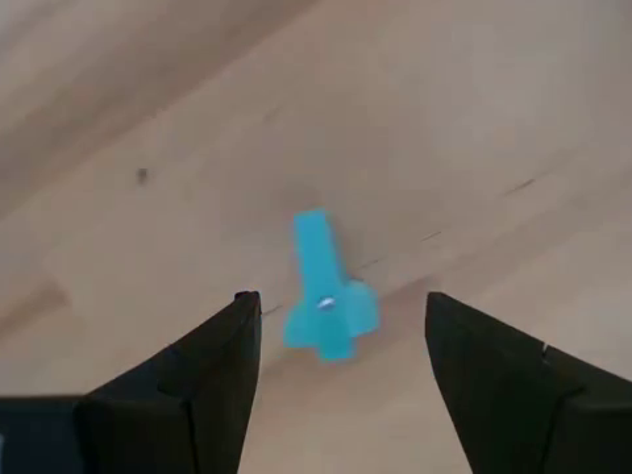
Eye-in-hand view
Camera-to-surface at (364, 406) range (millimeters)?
I'd estimate 195 mm.
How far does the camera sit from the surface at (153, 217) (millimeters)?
Approximately 173 mm.
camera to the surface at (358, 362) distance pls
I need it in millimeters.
189 mm or so.
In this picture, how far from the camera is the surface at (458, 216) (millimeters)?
Roughly 172 mm from the viewpoint.
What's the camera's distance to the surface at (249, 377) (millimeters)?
Around 90 mm.
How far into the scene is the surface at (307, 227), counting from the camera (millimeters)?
Close to 153 mm.
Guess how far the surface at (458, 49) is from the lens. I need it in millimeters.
It's roughly 156 mm from the lens.
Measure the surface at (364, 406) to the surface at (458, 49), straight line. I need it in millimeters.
Approximately 154 mm.
